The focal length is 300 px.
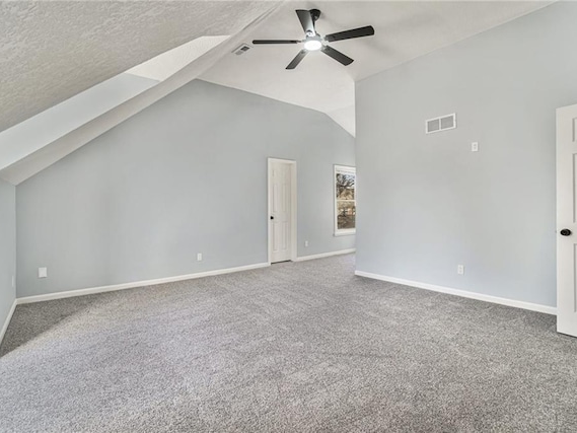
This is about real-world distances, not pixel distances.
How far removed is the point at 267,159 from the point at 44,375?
443cm

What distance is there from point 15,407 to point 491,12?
16.5ft

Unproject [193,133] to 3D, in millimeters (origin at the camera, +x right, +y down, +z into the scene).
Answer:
(-1505, -1304, 4711)

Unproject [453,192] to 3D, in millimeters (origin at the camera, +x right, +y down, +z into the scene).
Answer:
(2023, -298, 3784)

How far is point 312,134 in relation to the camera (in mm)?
6449

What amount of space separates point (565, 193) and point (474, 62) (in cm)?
184

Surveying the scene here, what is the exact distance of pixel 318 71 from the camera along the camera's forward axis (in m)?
4.51

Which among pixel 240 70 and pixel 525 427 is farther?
pixel 240 70

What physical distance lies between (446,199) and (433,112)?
1.14m

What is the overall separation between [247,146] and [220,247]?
1.85 meters

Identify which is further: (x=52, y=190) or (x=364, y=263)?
(x=364, y=263)

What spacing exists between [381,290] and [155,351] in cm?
279

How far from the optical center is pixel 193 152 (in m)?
4.72

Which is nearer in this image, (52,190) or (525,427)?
(525,427)

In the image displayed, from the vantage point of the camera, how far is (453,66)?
3.74 m

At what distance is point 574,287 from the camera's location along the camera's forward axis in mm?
2627

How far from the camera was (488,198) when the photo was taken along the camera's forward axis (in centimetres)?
350

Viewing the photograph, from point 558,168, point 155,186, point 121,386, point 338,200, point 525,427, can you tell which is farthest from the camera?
point 338,200

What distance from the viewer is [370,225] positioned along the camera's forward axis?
4.72 meters

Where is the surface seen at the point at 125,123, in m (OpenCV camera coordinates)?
(-2.24, -1.27, 4.07)

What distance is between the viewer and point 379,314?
3089mm

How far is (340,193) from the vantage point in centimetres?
710

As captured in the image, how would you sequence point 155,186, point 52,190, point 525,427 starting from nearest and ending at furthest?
point 525,427, point 52,190, point 155,186
